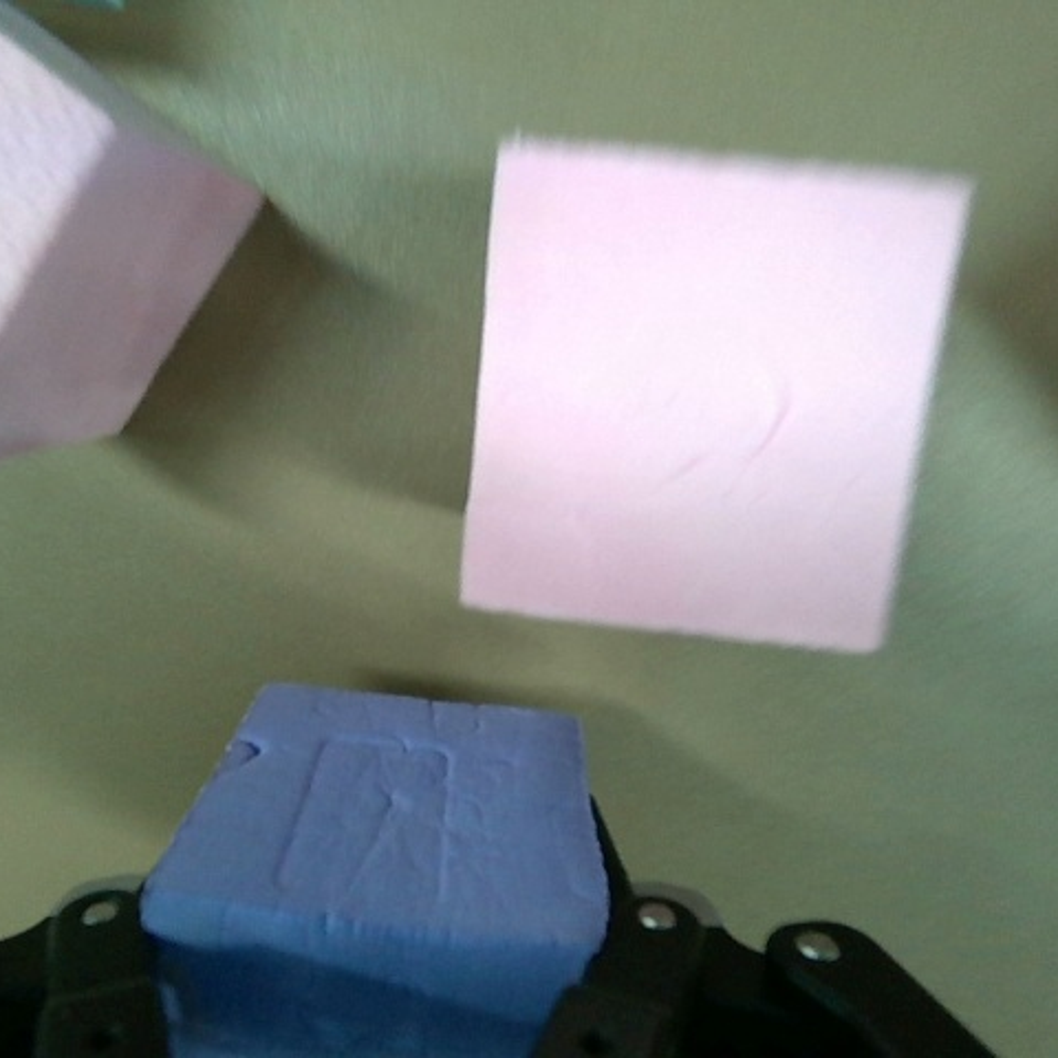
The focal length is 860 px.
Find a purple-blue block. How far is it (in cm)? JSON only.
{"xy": [378, 882], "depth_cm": 11.3}
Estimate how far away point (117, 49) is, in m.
0.166
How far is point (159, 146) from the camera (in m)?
0.123
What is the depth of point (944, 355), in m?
0.166
